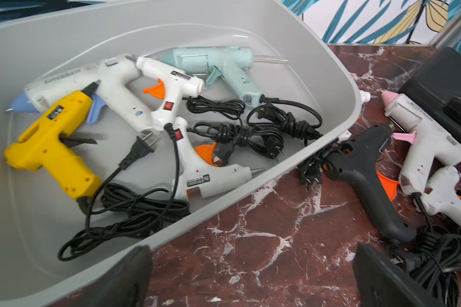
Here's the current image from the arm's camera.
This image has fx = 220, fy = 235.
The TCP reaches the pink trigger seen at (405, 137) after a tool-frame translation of 26.9 cm to the right, 9.0 cm down and 26.9 cm forward.
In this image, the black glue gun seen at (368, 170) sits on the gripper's right.
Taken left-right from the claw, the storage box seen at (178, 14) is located 13.0 cm to the left.
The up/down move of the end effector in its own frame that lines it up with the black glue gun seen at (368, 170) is 10.2 cm down.
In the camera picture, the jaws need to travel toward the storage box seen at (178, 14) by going up.
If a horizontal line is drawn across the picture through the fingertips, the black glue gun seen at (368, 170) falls above it.
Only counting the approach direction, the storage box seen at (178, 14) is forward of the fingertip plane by 36.3 cm.
